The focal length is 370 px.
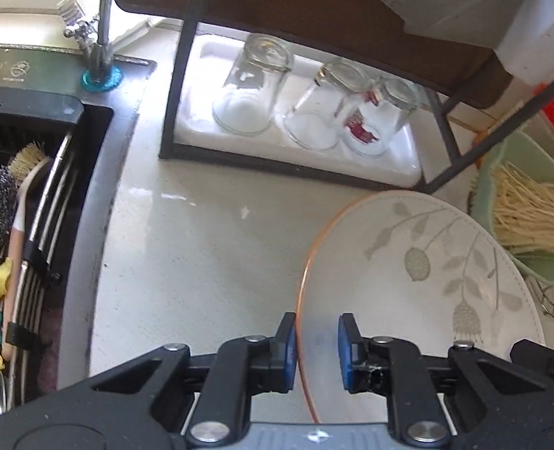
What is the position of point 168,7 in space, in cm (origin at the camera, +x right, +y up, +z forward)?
(-9.7, 18.3, 26.5)

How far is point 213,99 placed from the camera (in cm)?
34.9

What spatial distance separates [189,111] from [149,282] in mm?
164

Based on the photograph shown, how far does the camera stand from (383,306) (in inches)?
7.66

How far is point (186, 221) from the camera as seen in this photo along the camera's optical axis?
30.4 cm

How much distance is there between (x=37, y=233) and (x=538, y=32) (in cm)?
43.5

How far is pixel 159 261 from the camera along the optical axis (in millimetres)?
282

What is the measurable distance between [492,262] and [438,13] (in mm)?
179

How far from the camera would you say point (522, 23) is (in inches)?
8.18

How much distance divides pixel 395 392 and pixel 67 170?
0.329 metres

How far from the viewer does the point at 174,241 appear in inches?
11.56

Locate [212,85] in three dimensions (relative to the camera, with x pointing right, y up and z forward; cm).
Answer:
(-6.9, 14.4, 36.2)

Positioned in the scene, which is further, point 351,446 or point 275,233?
point 275,233

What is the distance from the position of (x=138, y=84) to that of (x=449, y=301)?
346 mm

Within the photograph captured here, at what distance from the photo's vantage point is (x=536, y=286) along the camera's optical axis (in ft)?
1.426

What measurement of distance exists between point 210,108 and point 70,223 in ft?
0.557

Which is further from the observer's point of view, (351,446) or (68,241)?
(68,241)

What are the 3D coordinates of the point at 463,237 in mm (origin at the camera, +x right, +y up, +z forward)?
(118, -7, 216)

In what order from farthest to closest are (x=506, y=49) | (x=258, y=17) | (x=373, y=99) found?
(x=373, y=99)
(x=258, y=17)
(x=506, y=49)

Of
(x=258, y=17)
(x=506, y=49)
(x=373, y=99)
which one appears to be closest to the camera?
(x=506, y=49)

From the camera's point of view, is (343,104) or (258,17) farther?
(343,104)

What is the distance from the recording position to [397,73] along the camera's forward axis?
33.7 cm

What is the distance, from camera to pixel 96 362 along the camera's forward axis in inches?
9.17
